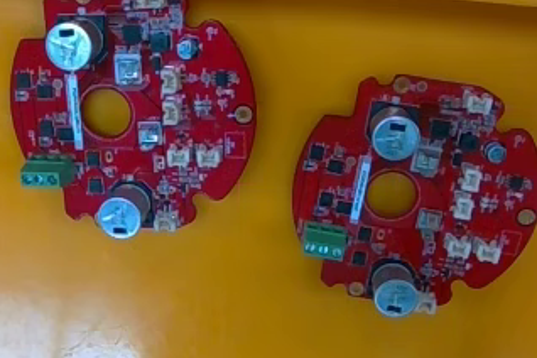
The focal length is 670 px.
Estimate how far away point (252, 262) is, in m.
0.27
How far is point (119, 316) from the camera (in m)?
0.28
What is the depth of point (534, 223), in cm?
24.7
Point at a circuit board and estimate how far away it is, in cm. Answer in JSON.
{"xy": [475, 200], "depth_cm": 24.6}
